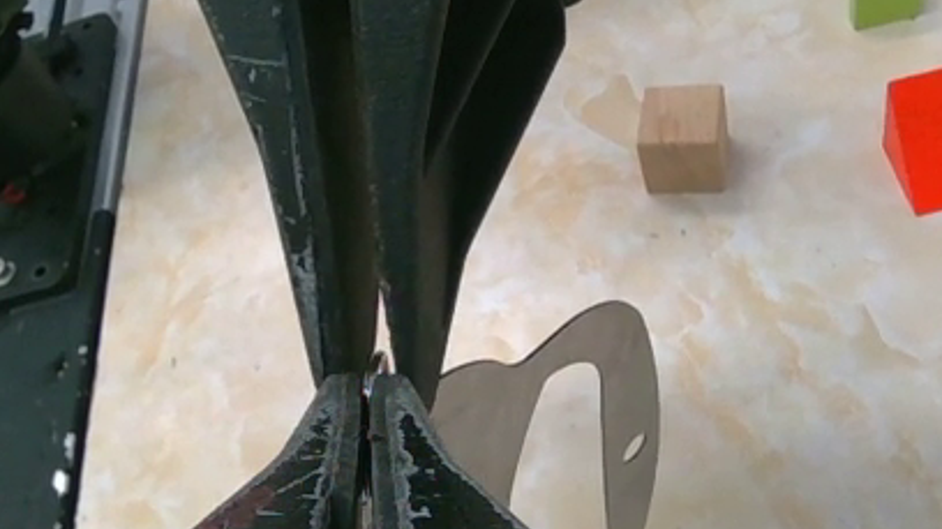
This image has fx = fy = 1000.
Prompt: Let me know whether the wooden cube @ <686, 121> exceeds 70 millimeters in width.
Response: nope

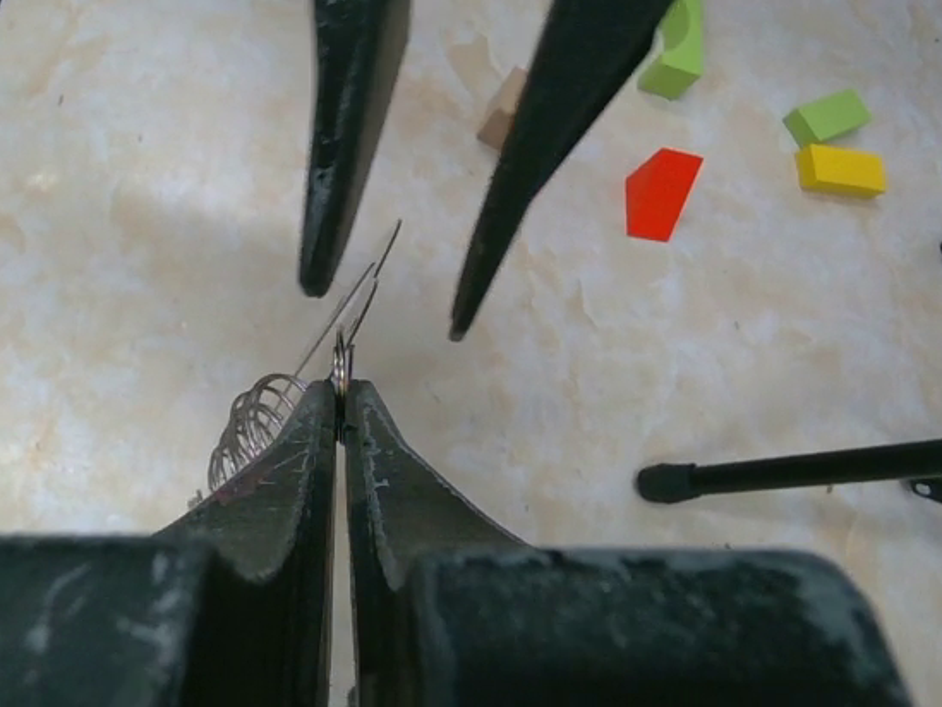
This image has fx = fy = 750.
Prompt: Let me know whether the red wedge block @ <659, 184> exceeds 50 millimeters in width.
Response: nope

